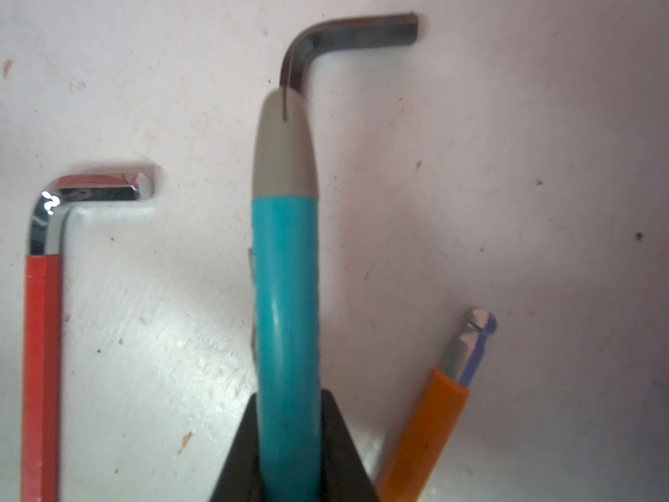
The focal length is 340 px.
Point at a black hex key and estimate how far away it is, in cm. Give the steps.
Pixel: (344, 31)
Opposite edges: (280, 71), (412, 12)
Size in pixels = √((412 − 280)² + (71 − 12)²) = 145 px
Physical size ≈ 4.7 cm
Depth = focal length × physical size ÷ size in pixels = 340 × 4.7 ÷ 145 = 11.0 cm
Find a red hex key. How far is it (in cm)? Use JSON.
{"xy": [41, 361], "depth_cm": 12.9}
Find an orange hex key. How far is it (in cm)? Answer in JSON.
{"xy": [423, 439], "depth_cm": 10.2}
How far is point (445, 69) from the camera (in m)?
0.11
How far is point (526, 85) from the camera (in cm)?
10.6
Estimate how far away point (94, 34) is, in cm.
13.8
